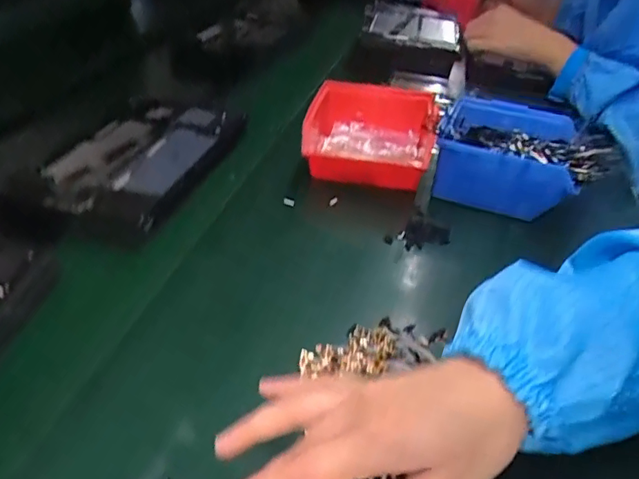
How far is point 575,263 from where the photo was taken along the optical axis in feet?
1.197

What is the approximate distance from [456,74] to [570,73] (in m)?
0.221

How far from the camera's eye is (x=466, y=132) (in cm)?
54.9

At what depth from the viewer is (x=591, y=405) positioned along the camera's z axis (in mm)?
248

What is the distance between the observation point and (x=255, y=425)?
269 mm

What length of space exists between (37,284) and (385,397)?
0.276 metres

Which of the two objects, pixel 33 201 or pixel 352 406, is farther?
pixel 33 201

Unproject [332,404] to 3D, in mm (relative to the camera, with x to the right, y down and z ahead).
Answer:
(6, 82, 265)

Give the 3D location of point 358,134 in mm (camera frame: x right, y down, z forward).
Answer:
(46, -124, 627)

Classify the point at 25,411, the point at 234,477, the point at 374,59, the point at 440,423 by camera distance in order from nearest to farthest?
the point at 440,423
the point at 234,477
the point at 25,411
the point at 374,59

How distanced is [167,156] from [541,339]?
421 millimetres

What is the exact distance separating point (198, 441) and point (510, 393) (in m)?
0.175

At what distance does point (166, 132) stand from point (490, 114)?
350 mm

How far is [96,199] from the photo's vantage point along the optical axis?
0.462m

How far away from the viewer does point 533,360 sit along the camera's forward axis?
252mm

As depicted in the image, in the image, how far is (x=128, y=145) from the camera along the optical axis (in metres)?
0.558

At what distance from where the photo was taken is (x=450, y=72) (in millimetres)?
875

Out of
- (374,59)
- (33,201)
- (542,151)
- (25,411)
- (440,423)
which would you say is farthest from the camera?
(374,59)

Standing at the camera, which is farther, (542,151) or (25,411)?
(542,151)

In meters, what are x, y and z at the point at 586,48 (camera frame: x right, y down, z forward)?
(0.351, -0.251, 0.700)

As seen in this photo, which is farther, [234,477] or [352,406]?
[234,477]

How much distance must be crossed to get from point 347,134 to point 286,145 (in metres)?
0.137

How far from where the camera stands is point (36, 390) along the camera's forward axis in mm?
339
